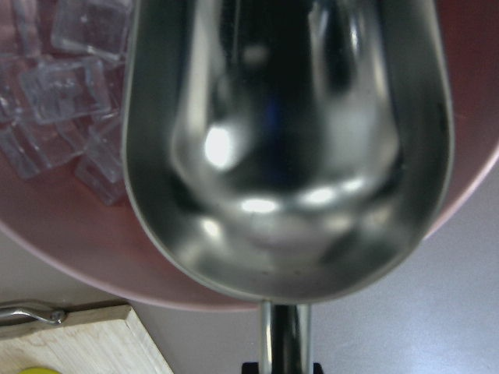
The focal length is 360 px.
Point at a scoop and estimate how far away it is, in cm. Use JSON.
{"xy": [288, 139], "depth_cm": 12.3}
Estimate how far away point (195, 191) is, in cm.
13.0
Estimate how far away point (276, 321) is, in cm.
11.9
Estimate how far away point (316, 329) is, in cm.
31.3
